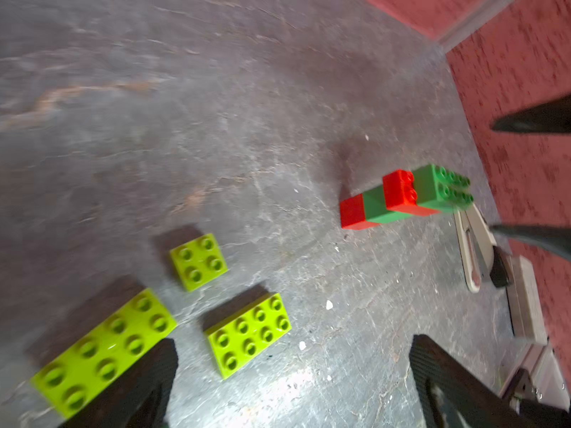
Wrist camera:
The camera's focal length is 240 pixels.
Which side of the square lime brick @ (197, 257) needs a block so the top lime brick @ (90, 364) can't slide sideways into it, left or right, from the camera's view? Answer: Left.
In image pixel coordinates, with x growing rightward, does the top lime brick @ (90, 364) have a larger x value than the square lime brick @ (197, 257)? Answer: No.
